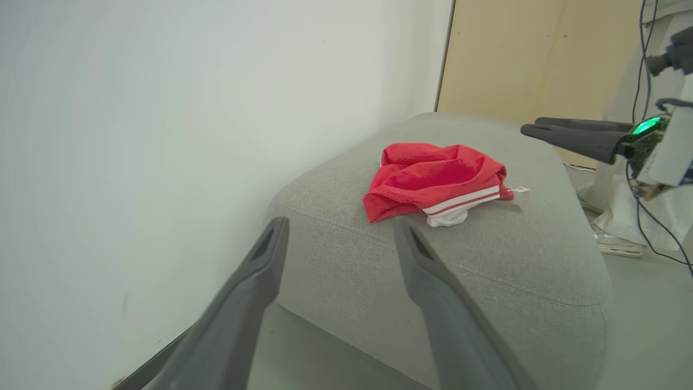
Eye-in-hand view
Check whether the distance from the camera to the garment at x=433, y=176 is below 700 mm.
Answer: yep
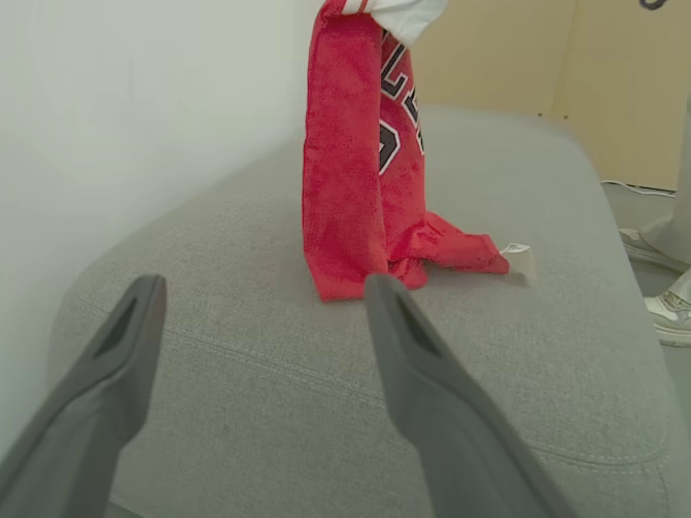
Check whether the distance from the camera to pixel x=679, y=430 is below 200 mm.
Answer: nope
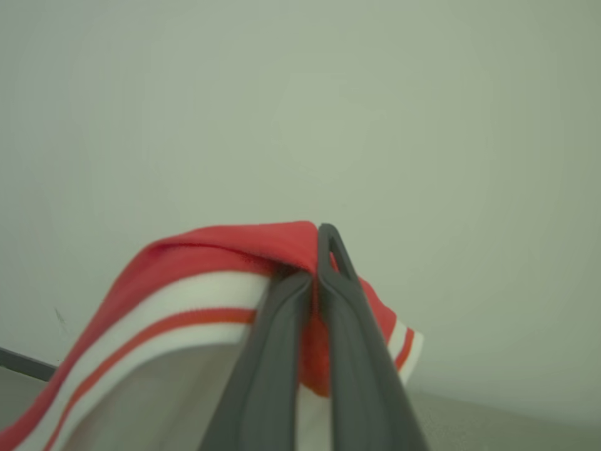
Check whether the distance from the camera to pixel x=362, y=123 is below 200 mm.
Answer: nope
